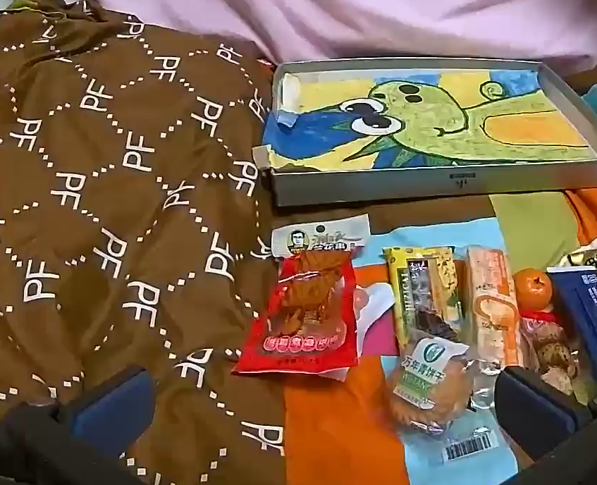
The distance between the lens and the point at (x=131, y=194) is 42.2 centimetres.
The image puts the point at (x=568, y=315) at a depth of 37.8 centimetres.
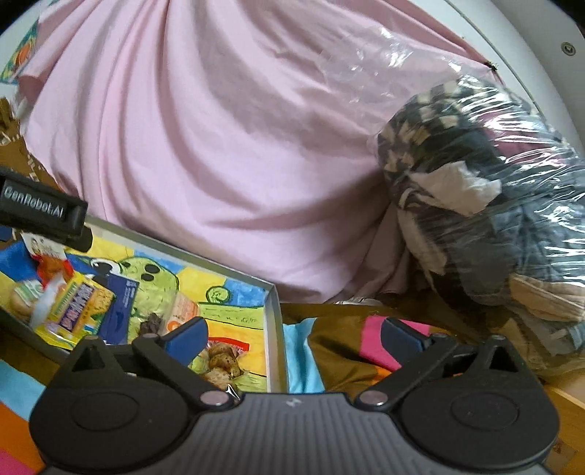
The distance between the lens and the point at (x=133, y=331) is 23.7 centimetres.
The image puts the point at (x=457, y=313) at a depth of 38.8 centimetres.
